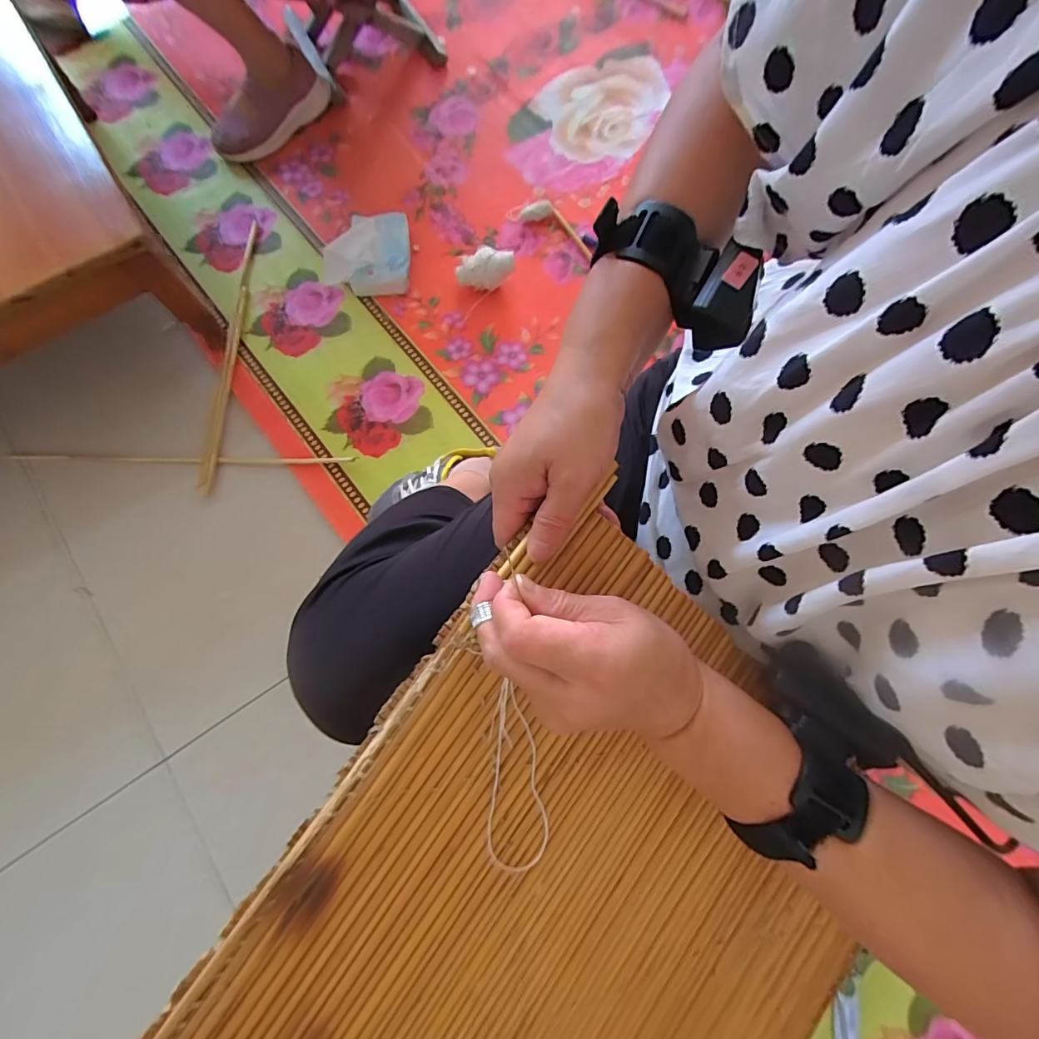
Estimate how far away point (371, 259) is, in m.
0.79
